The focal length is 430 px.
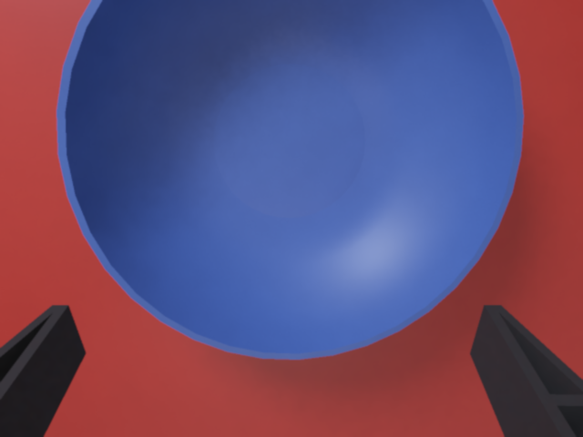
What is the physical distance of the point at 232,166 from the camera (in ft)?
0.693

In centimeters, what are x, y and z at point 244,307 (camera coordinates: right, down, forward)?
(-2.2, 4.2, 20.4)

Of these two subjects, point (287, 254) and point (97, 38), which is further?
point (287, 254)

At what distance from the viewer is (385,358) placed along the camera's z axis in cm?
25.4

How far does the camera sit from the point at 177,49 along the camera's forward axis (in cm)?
18.4

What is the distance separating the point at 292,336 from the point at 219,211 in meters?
0.071

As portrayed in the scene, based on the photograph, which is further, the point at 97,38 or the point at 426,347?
the point at 426,347

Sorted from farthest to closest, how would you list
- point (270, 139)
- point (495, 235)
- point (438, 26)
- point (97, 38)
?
1. point (495, 235)
2. point (270, 139)
3. point (438, 26)
4. point (97, 38)

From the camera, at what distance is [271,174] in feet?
0.703

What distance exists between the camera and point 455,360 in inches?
10.19

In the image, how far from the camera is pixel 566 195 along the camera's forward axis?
0.238 meters

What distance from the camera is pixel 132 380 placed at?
0.241 metres

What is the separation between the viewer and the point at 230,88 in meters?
0.202

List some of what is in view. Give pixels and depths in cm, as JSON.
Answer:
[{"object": "bowl", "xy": [289, 160], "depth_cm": 21.3}]

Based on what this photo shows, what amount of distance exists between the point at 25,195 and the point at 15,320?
0.068 meters

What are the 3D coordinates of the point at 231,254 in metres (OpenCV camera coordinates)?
(-0.030, 0.018, 0.214)

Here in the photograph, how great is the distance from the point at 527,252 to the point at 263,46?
0.184 metres
